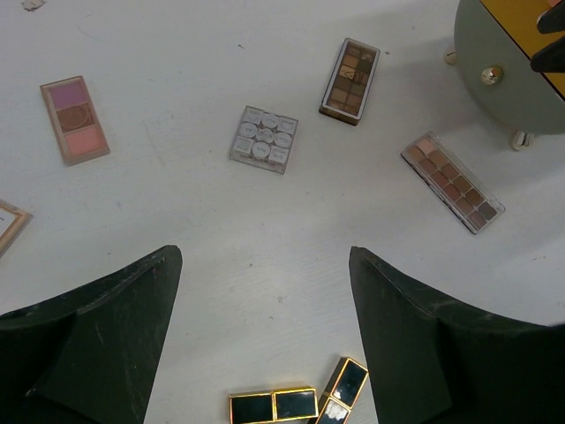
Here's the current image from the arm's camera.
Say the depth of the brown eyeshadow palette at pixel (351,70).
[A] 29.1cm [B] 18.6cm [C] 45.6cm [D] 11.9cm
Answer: C
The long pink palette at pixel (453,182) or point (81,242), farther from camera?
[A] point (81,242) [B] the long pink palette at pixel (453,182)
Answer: B
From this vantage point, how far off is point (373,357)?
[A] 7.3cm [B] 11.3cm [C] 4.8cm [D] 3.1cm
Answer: B
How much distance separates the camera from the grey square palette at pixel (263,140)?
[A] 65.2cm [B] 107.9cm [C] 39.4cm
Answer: C
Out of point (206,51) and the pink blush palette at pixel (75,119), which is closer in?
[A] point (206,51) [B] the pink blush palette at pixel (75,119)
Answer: B
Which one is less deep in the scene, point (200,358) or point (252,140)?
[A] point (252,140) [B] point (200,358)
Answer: B
